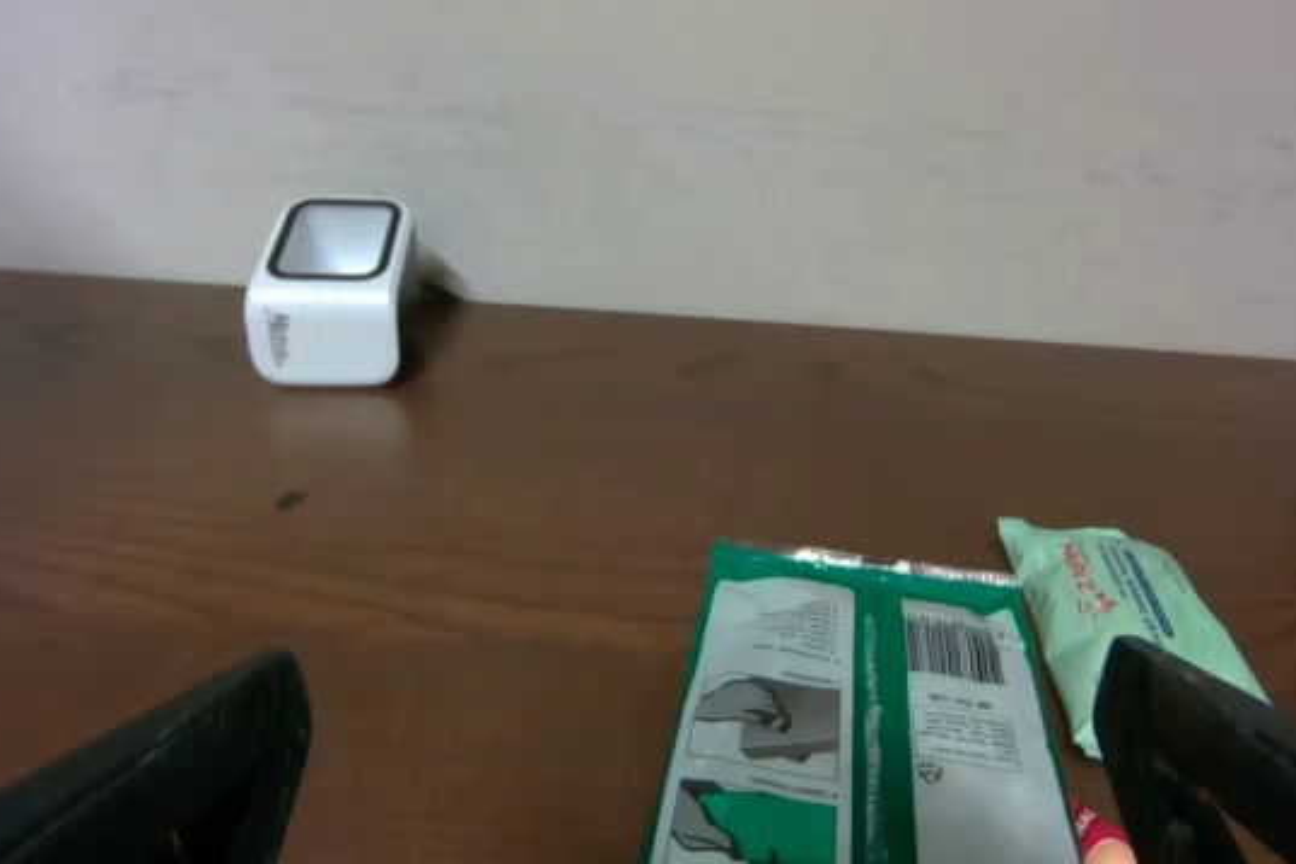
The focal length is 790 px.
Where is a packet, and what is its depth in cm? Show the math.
Location: (865, 754)
Endpoints: (684, 703), (1038, 703)
Size in the image = 1038 - 684 = 354 px
Physical size ≈ 13.1 cm
Distance from the camera = focal length × physical size / size in the image = 790 × 13.1 / 354 = 29.2 cm
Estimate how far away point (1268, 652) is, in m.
0.34
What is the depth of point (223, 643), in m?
0.31
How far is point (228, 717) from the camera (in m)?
0.08
